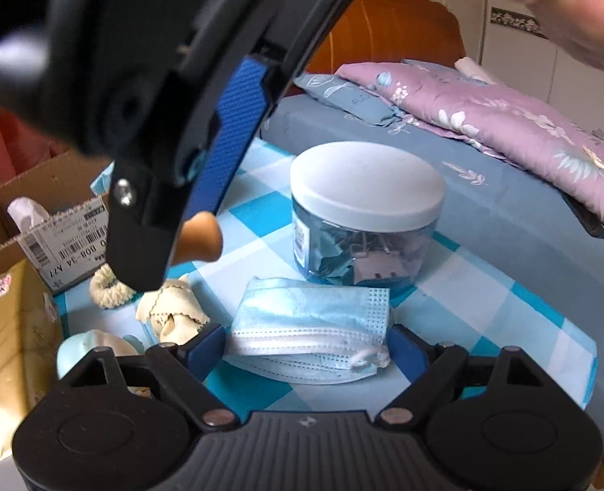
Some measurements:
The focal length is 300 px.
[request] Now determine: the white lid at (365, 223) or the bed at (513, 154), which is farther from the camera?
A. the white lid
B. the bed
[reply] B
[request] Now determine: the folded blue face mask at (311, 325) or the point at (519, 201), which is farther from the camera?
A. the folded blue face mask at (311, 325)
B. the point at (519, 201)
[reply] B
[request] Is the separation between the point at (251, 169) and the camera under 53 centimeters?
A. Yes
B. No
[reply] A
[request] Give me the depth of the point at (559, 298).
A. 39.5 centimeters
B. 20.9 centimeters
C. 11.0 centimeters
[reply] A
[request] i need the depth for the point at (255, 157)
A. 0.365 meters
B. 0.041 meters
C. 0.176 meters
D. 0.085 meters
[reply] A
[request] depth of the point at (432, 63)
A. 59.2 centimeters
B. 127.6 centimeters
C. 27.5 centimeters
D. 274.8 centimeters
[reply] B
